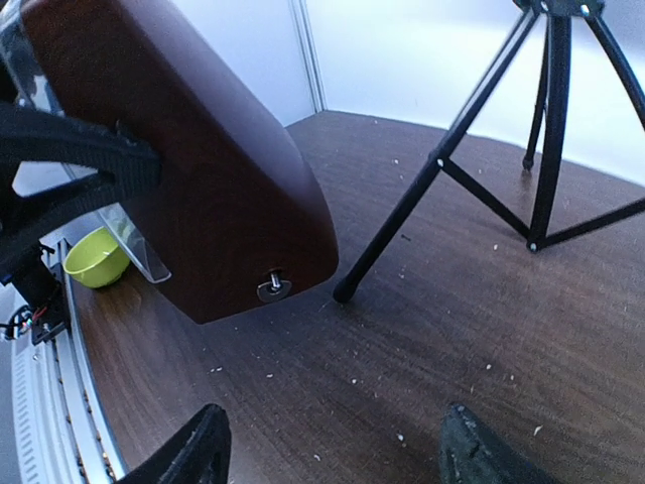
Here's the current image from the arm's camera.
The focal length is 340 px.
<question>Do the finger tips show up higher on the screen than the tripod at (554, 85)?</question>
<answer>No.</answer>
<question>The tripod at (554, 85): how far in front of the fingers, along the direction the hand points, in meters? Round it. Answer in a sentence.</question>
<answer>Along the tool axis, the tripod at (554, 85) sits beyond the tool tip by 0.18 m.</answer>
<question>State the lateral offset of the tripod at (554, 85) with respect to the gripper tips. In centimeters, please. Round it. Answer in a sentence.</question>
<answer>Seen from the wrist camera, the tripod at (554, 85) is offset from the fingertips by 18 cm right.</answer>
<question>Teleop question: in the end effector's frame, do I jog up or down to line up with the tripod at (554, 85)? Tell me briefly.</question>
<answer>Move up.</answer>
